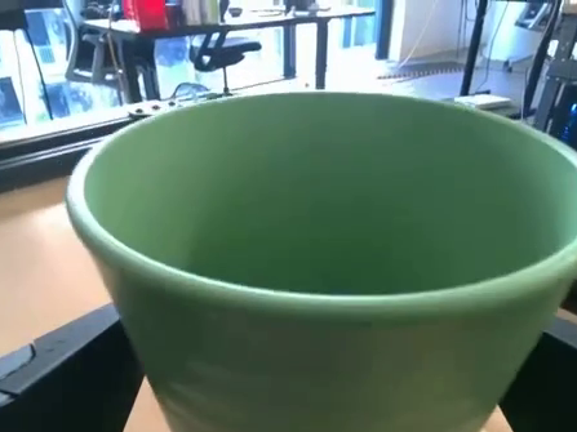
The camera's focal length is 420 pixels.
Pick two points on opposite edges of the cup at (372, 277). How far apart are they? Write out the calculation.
Physical size ≈ 6.3 cm
Edges: (103, 277), (576, 277)
Apparent size = 576 - 103 = 473 px
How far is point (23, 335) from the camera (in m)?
0.207
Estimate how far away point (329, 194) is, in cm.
12.1
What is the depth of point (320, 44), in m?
2.805
